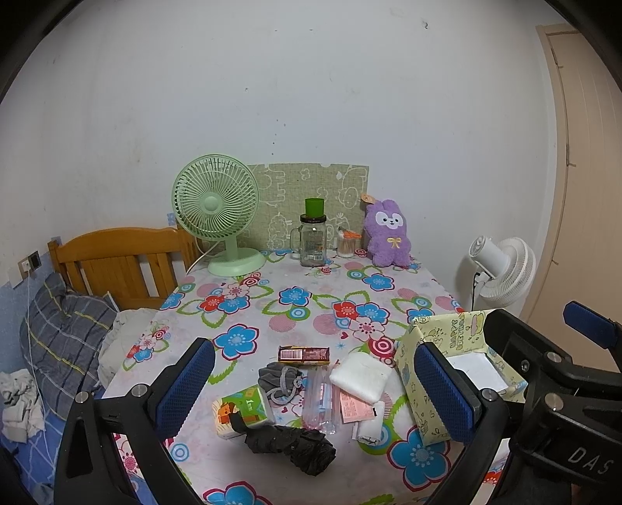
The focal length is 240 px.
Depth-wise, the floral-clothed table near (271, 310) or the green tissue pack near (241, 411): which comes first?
green tissue pack

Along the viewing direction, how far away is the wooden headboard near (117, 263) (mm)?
727

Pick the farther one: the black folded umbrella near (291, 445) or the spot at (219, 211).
spot at (219, 211)

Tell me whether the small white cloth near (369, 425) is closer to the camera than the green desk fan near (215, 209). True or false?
True

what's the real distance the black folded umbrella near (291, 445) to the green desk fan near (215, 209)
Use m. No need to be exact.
0.48

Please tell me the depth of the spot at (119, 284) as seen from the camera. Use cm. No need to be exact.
77

